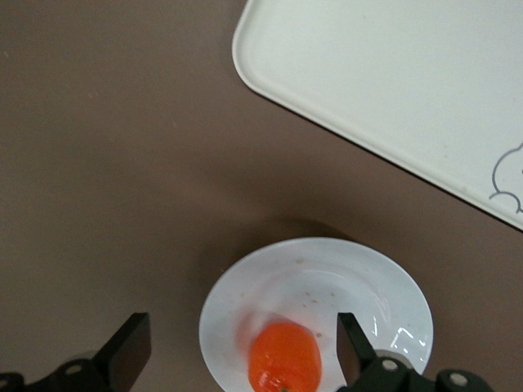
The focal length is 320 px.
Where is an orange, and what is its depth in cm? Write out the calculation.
Location: (285, 356)
Edges: (248, 356), (319, 356)
Apparent span = 319 - 248 = 71 px
Real span: about 7.1 cm
Depth = focal length * real span / apparent span = 320 * 7.1 / 71 = 32.0 cm
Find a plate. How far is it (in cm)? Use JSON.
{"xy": [327, 270], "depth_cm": 30.5}
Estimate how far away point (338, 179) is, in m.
0.290
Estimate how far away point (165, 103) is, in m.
0.279
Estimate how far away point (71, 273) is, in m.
0.338
